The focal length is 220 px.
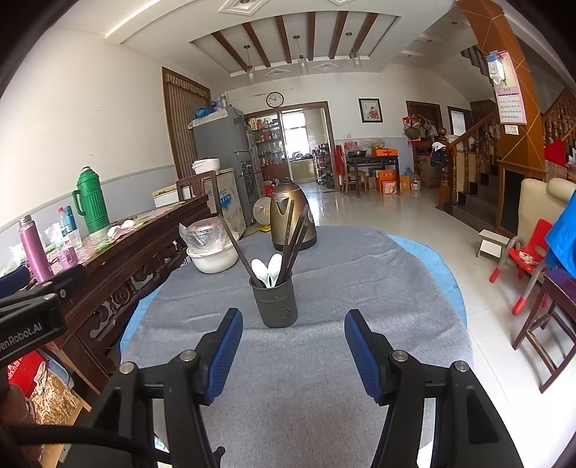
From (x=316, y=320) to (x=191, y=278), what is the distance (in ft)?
1.441

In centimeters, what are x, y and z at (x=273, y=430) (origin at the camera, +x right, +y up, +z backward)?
(-2.3, -23.3, -22.4)

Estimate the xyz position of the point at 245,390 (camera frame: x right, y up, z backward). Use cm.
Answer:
(-7.0, -21.0, -28.9)

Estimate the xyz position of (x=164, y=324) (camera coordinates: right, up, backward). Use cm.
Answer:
(-30.7, -17.1, -45.3)

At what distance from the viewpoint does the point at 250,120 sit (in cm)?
403.0

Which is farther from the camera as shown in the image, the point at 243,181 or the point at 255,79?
the point at 255,79

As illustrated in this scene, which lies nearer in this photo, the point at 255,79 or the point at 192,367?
the point at 192,367

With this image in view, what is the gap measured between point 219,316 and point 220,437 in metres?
0.285

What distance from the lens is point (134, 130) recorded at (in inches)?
58.55

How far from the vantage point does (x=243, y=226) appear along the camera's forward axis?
283.0 cm

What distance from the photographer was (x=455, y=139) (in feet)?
6.751

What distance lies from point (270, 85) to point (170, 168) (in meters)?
3.025

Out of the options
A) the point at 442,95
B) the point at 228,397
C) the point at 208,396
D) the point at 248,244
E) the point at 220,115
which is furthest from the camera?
the point at 442,95

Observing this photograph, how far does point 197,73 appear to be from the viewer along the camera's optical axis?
247.0 cm

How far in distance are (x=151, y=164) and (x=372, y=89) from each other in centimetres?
433.7

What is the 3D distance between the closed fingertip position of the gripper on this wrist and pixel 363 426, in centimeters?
22.0

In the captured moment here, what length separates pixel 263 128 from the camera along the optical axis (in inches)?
162.10

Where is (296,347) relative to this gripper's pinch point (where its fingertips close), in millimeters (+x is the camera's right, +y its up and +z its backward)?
(8, -124, -230)

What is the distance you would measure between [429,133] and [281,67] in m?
3.406

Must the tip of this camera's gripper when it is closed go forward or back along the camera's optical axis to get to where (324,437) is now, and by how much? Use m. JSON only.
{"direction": "forward", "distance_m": 0.076}

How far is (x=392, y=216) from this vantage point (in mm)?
2664

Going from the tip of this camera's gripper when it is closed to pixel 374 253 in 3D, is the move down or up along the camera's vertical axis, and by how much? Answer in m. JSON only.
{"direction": "up", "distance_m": 0.037}

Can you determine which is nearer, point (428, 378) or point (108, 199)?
point (428, 378)

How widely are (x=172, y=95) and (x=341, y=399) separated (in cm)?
329.6

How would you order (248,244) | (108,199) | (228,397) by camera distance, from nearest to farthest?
1. (228,397)
2. (248,244)
3. (108,199)

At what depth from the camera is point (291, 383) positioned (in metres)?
0.294

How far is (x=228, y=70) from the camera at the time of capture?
2703 mm
